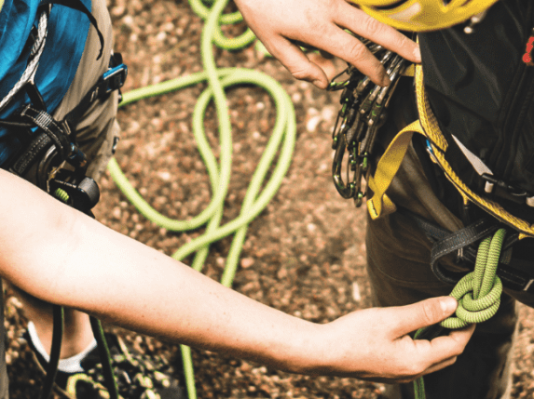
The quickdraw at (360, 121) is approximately 4.9 centimetres in width.
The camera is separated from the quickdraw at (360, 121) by 103.1 centimetres.
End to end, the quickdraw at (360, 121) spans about 17.3 centimetres.
